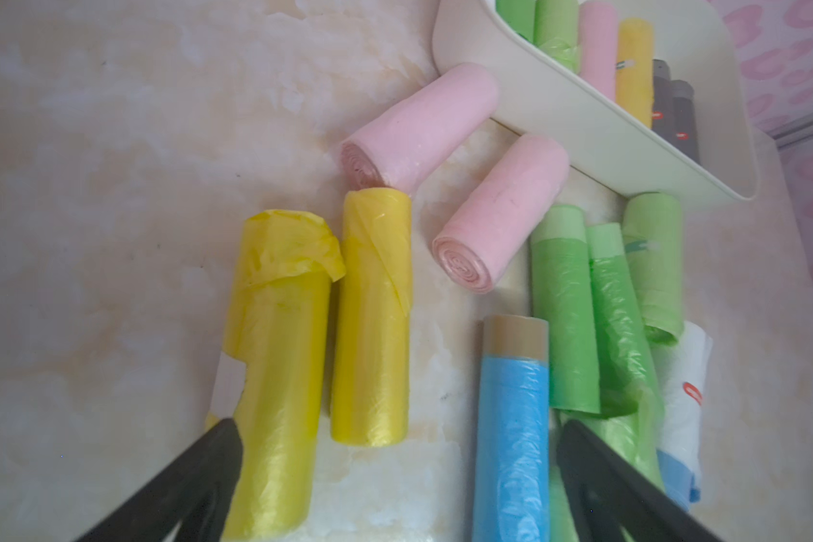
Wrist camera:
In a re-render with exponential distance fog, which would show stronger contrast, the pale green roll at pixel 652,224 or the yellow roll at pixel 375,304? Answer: the yellow roll
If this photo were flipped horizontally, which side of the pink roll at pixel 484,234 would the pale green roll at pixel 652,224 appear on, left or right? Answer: left
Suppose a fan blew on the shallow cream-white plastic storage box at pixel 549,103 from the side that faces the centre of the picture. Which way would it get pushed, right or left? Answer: right
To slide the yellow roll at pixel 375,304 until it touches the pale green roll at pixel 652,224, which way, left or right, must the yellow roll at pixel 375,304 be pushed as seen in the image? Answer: right
